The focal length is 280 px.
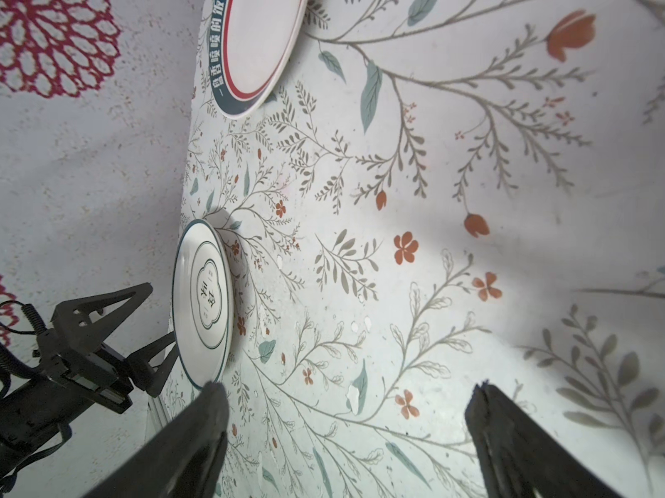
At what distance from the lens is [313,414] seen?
0.208m

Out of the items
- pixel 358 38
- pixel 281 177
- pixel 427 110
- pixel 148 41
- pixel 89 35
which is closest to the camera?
pixel 427 110

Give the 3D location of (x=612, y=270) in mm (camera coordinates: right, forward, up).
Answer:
(96, 88, -7)

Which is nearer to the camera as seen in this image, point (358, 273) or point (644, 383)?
point (644, 383)

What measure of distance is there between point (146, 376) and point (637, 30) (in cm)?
47.8

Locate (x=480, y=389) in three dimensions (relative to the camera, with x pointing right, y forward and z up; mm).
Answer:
(49, 89, -44)

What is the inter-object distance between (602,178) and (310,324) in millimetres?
180

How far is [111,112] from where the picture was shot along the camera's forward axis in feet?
1.354

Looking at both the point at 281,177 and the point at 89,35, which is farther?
the point at 89,35

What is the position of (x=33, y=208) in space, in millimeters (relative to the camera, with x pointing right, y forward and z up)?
(-391, 399, 51)

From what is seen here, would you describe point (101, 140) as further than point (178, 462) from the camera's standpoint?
Yes

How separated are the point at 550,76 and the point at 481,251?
70mm

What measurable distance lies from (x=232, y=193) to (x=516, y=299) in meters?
0.282

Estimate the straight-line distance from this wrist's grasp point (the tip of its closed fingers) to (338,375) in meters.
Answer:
0.099

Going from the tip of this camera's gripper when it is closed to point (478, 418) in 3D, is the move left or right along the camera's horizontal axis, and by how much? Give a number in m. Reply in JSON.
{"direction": "right", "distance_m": 0.043}

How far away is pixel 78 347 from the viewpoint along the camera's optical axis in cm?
27.8

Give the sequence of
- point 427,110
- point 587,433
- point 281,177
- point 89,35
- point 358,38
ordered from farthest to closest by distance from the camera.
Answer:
point 89,35, point 281,177, point 358,38, point 427,110, point 587,433

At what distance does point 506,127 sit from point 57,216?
544mm

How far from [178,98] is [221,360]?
38.9 cm

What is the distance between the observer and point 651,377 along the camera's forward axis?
82 millimetres

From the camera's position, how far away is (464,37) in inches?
4.89

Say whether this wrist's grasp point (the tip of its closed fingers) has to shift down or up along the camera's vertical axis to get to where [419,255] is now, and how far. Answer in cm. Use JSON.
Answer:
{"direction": "up", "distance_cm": 4.5}

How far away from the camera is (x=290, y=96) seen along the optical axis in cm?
22.7

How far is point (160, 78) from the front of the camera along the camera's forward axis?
43.4cm

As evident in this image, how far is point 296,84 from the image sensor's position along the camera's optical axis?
0.221 metres

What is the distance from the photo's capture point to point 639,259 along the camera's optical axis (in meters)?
0.083

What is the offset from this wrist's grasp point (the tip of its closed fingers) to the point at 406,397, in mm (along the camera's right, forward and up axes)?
(34, 55, -27)
